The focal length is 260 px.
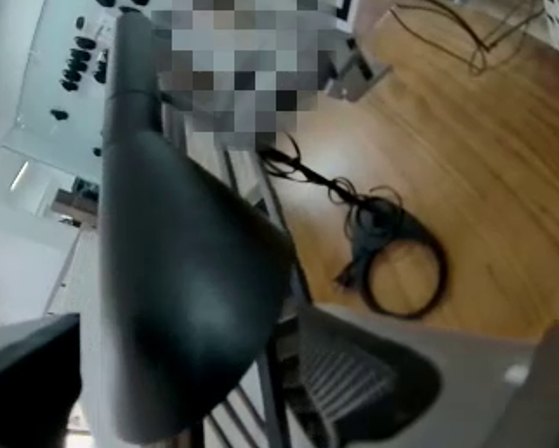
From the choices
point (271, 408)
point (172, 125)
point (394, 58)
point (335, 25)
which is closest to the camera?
point (335, 25)

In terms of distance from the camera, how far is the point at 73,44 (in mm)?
1919

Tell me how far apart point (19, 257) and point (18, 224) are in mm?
539

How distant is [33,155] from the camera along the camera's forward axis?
2.435m

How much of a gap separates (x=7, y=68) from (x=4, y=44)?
1.089 feet

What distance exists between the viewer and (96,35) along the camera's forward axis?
1.977m

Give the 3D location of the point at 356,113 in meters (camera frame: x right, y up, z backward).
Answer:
(0.188, 0.245, -0.599)

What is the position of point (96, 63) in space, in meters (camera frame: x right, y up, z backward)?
(-2.059, 1.929, -2.215)

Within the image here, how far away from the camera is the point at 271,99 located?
213 millimetres

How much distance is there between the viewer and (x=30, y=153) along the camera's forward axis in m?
2.397

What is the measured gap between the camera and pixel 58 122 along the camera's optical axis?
2.541 m

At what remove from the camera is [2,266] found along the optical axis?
2.151 m

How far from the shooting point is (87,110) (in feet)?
8.582

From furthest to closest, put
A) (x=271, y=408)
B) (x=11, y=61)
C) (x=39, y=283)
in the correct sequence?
1. (x=39, y=283)
2. (x=11, y=61)
3. (x=271, y=408)

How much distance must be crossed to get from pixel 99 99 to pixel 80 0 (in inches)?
50.88

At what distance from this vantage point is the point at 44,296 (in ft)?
9.728

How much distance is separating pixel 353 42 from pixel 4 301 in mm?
5544

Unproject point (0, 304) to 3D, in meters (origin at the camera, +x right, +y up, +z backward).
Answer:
(-4.717, -1.750, -2.929)

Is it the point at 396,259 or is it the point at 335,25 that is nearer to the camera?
the point at 335,25

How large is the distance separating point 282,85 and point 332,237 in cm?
41.0

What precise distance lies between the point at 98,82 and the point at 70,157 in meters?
1.273

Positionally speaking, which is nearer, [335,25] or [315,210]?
[335,25]

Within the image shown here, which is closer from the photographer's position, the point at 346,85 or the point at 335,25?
the point at 335,25
